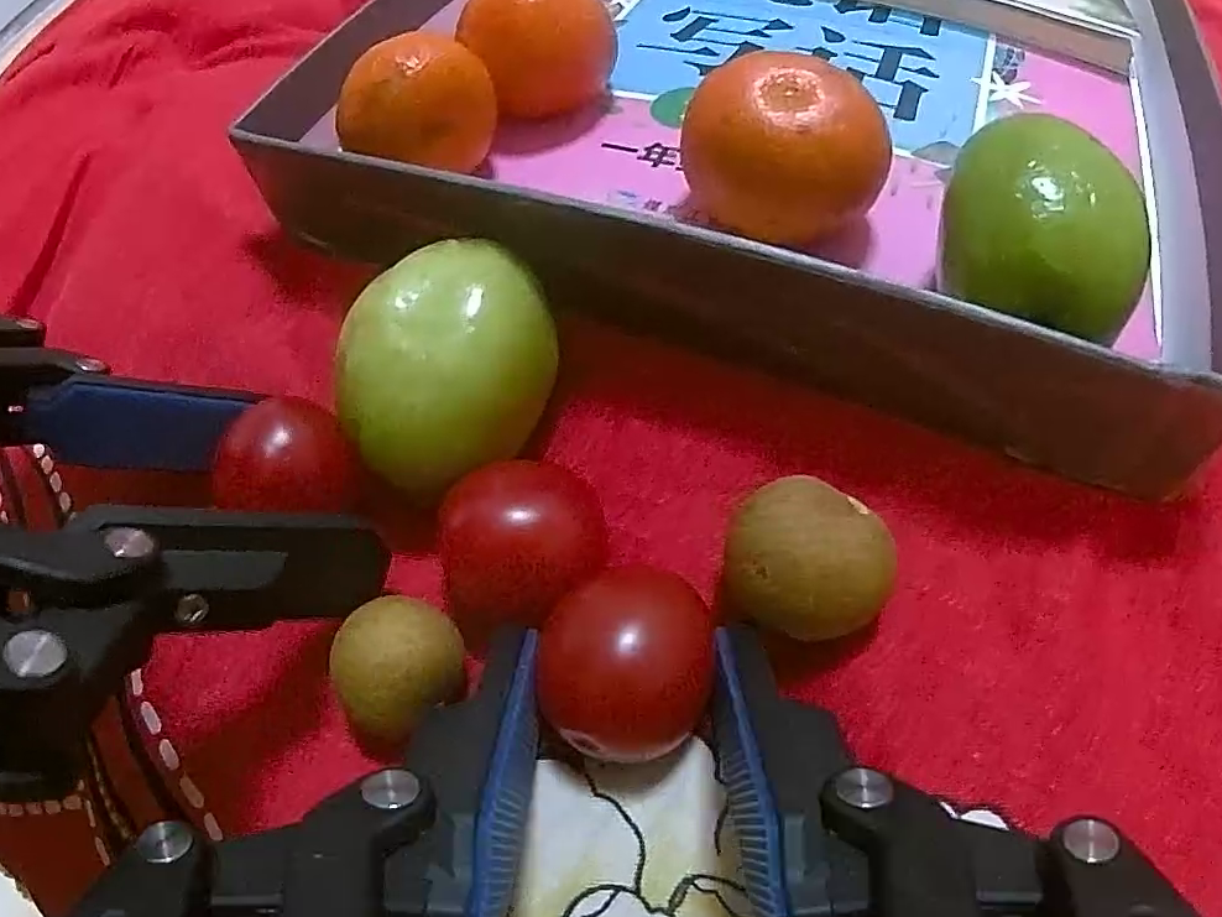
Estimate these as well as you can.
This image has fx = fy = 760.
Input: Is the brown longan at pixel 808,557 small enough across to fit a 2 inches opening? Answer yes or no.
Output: yes
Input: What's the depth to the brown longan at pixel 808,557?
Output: approx. 4.3 inches
